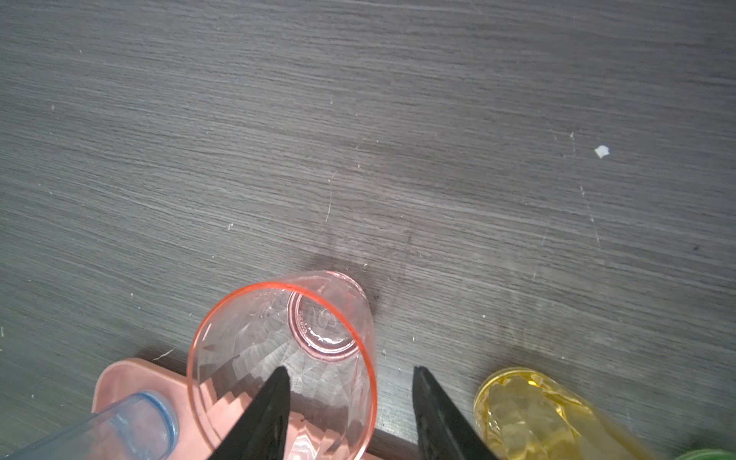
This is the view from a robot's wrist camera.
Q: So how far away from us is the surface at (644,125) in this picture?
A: ~6.2 inches
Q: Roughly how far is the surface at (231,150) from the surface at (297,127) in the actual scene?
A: ~2.2 inches
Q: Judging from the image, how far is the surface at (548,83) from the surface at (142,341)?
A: ~14.3 inches
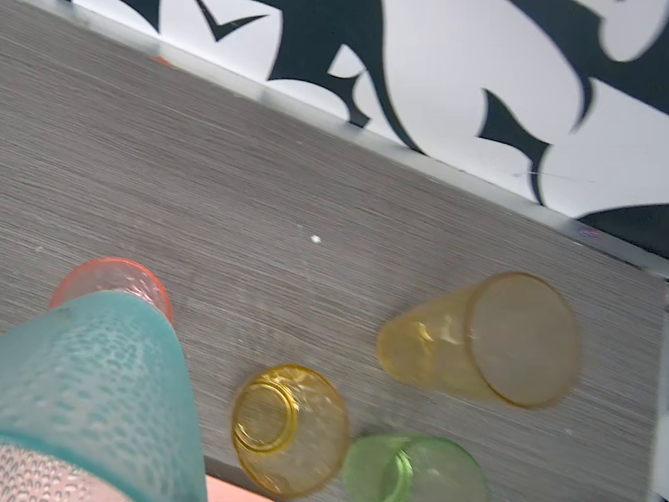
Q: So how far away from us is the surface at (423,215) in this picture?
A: ~19.2 inches
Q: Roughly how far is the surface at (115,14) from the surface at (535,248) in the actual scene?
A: ~19.9 inches
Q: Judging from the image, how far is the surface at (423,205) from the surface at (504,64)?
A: ~5.2 inches
